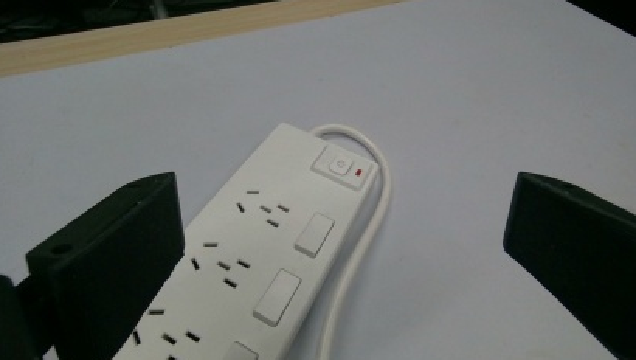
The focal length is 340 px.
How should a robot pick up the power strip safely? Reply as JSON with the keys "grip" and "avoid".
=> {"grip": "close the jaws on the two long sides of the casing", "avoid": "pulling on the cable or pressing the switches"}
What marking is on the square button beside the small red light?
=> A small circle
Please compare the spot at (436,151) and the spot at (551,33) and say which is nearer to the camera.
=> The spot at (436,151) sits closer.
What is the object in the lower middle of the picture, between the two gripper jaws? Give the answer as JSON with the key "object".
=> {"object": "power strip"}
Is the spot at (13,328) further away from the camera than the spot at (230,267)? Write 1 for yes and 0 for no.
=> 0
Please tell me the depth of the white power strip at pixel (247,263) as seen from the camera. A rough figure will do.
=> Depth: 7 inches.
